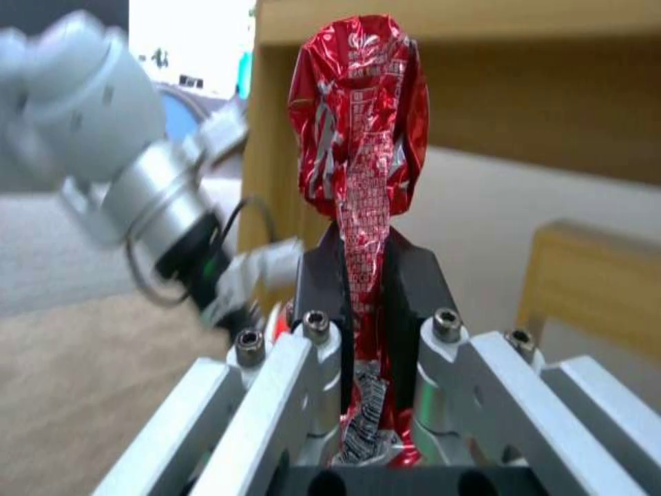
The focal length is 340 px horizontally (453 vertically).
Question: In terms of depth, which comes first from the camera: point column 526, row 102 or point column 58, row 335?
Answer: point column 526, row 102

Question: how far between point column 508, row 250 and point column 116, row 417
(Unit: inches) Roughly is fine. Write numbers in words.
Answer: forty-five inches

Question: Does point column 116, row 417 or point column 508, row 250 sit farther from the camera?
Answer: point column 508, row 250

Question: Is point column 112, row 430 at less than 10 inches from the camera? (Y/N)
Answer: N

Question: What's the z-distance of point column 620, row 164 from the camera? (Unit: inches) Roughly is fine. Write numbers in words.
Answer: twenty-five inches

